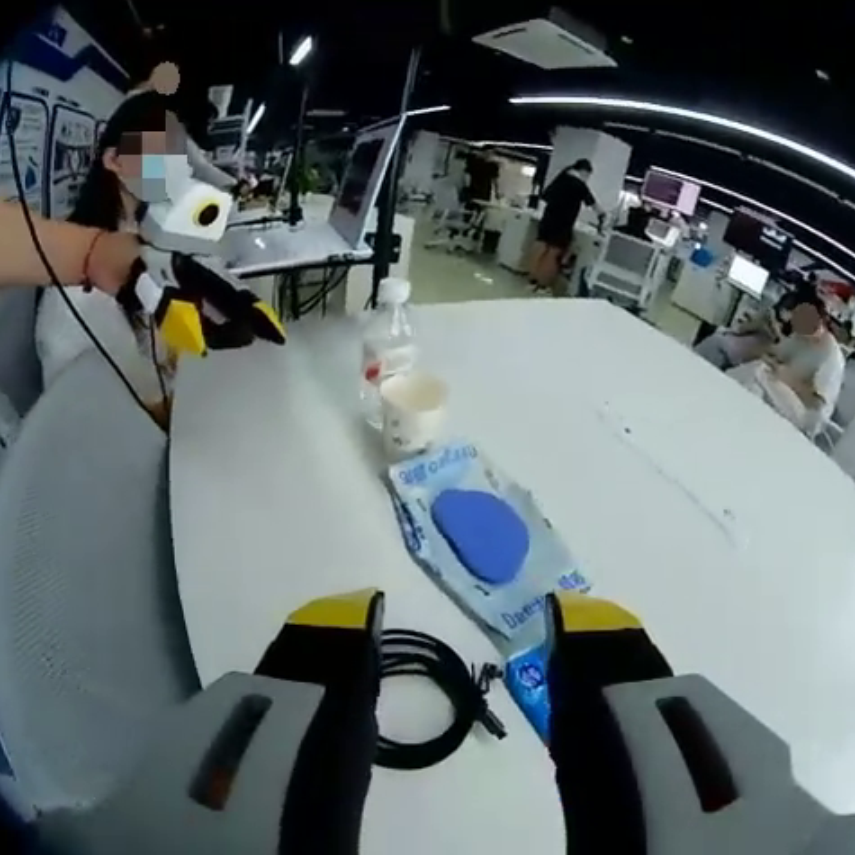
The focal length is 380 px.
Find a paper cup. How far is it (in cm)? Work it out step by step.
Pixel: (413, 396)
Edges: (412, 371), (417, 452)
Size in the image = √((417 - 412)² + (452 - 371)²) = 81 px
Actual size ≈ 8.8 cm
Distance = focal length · actual size / size in the image = 380 · 8.8 / 81 = 41.3 cm
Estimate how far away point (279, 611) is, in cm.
25.7
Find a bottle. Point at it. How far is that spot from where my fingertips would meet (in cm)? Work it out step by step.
Where the fingertips would meet: pixel (492, 583), depth ≈ 12.8 cm
Bottle: pixel (389, 337), depth ≈ 38.3 cm
Ahead = object depth - fingertip depth = 38.3 - 12.8 = 25.5 cm
Right of the fingertips ≈ -8.6 cm
Down from the fingertips ≈ -15.0 cm
Total distance = √(ahead² + right² + down²) = √(25.5² + (-8.6)² + (-15.0)²) = 30.8 cm
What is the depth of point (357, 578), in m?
0.297
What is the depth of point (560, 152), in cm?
451.3
